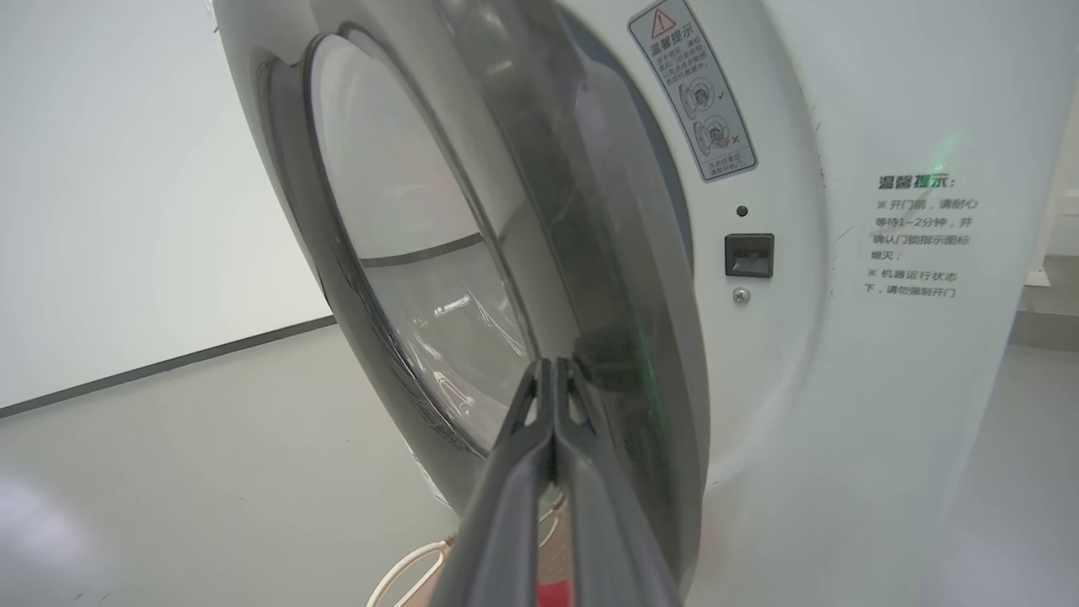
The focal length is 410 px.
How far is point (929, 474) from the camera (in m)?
0.180
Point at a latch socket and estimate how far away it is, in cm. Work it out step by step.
Position in the image: (748, 254)
Endpoints: (749, 233), (749, 276)
Apparent size = 276 - 233 = 43 px
Real size ~ 2.2 cm
Depth = focal length * real size / apparent size = 410 * 2.2 / 43 = 21.0 cm
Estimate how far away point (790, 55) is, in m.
0.151
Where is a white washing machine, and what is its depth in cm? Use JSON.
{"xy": [885, 379], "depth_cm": 17.6}
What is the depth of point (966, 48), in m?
0.120
